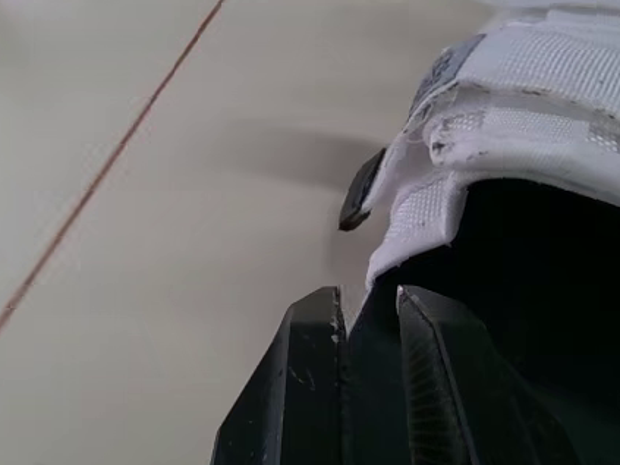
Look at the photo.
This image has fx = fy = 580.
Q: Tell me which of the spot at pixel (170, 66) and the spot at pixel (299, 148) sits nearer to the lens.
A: the spot at pixel (299, 148)
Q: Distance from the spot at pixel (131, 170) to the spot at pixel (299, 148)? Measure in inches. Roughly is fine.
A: 3 inches
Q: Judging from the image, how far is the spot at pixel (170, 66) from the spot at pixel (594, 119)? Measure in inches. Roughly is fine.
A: 8 inches
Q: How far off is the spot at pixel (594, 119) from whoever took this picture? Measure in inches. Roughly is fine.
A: 4 inches
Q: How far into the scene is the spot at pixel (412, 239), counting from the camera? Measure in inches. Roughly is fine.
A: 5 inches
